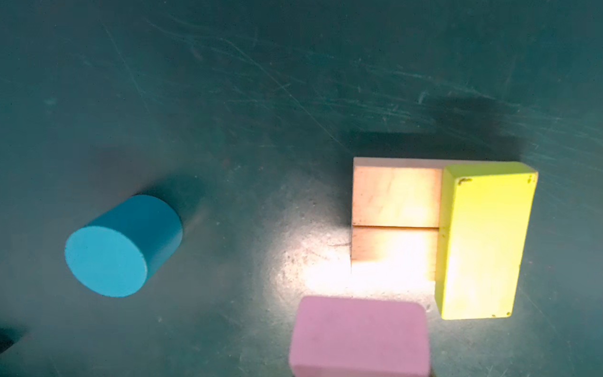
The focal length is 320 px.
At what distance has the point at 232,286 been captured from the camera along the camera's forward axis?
0.556ft

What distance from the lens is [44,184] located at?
164mm

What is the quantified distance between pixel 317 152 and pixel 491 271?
86 mm

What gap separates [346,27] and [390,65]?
22 mm

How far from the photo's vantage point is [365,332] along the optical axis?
7.2 cm

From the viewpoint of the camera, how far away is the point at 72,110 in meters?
0.151

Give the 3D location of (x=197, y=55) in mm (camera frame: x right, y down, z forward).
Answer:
(-39, -48, 136)

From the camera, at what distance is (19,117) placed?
0.508 feet

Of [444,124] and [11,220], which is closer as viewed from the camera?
[444,124]

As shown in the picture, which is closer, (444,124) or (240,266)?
(444,124)

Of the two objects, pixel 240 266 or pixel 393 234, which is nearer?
pixel 393 234

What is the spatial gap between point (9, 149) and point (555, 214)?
246 millimetres

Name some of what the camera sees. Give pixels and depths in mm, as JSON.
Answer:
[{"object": "teal cylinder", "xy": [123, 247], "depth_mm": 132}, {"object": "tan bars", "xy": [395, 210], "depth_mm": 129}, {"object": "pink slab", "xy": [358, 358], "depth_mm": 69}]

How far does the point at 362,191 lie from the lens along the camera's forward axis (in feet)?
0.421

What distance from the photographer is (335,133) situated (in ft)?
0.448

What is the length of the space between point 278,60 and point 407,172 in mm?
66

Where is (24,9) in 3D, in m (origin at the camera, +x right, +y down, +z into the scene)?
(-0.100, -0.062, 0.140)

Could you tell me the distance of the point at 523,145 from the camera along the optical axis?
0.412 ft
